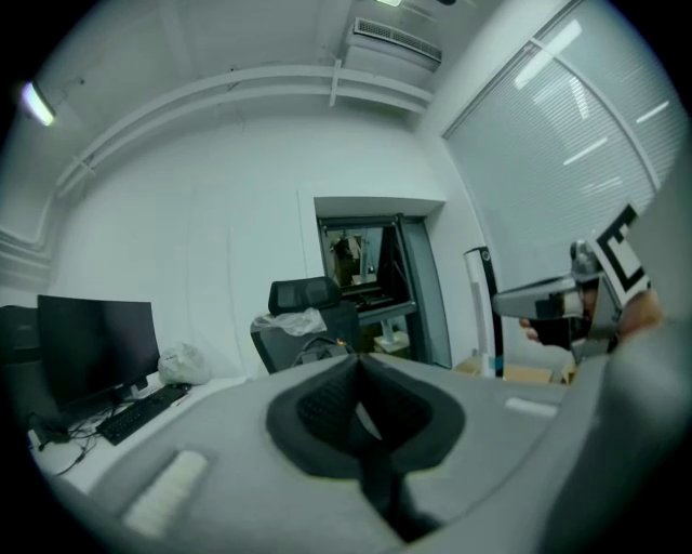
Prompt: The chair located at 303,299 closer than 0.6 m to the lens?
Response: nope

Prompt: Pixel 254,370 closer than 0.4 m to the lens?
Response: nope

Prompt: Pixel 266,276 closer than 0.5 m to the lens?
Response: nope

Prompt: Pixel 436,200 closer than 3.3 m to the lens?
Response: yep

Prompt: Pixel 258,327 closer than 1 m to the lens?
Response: yep

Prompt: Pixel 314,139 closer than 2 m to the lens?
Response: yep

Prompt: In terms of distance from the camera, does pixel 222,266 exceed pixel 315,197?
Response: nope

